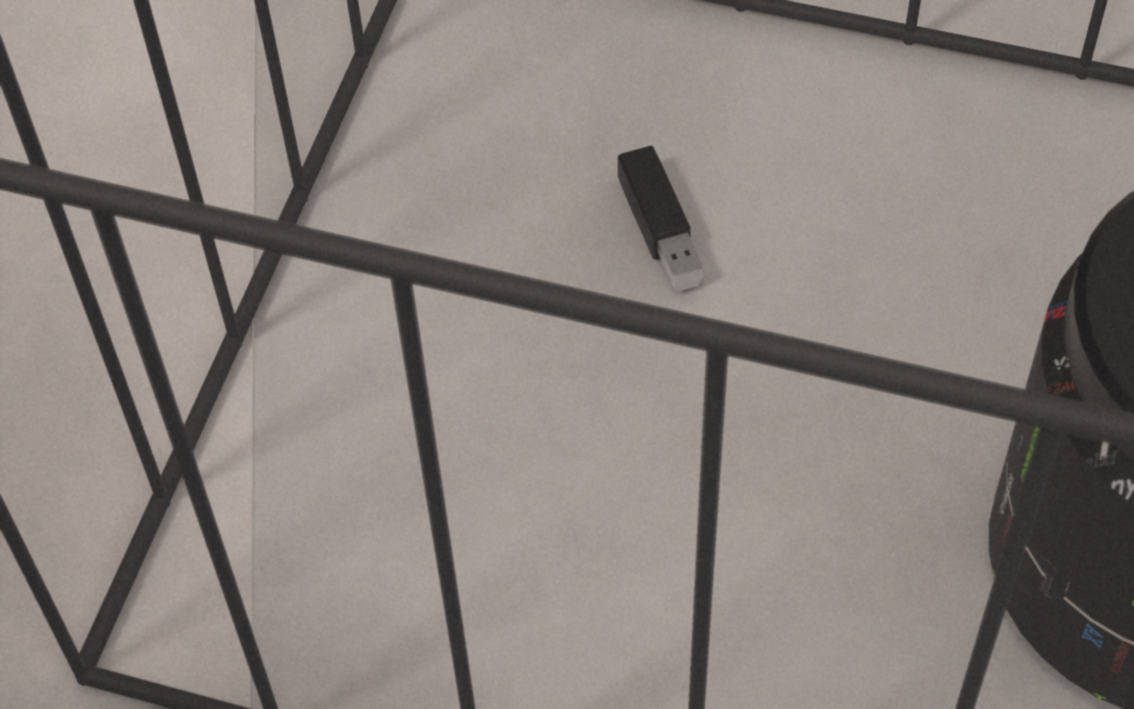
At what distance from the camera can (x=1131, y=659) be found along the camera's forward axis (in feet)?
1.489

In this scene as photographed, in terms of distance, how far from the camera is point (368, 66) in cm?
58.9

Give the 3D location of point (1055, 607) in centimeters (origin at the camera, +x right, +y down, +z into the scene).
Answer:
(10.5, 5.4, 46.1)

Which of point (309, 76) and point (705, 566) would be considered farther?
point (309, 76)

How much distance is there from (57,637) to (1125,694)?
9.17 inches

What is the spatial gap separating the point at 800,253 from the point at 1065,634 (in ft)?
0.430

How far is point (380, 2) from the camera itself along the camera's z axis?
595 mm

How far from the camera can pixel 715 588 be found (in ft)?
1.635

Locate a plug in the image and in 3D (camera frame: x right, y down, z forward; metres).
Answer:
(659,215), at (0.023, -0.035, 0.544)

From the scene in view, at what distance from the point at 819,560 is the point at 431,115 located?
6.57 inches

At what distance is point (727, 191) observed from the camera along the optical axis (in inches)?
22.14

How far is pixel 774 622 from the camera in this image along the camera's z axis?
0.493 m

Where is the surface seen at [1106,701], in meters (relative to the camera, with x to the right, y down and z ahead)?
(0.119, 0.076, 0.473)

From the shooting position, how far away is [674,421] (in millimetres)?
524

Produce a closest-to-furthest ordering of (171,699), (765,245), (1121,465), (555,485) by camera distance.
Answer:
1. (1121,465)
2. (171,699)
3. (555,485)
4. (765,245)

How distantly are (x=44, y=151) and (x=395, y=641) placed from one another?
0.177 meters

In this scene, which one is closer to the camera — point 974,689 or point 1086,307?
point 974,689

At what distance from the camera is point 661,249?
54.1 cm
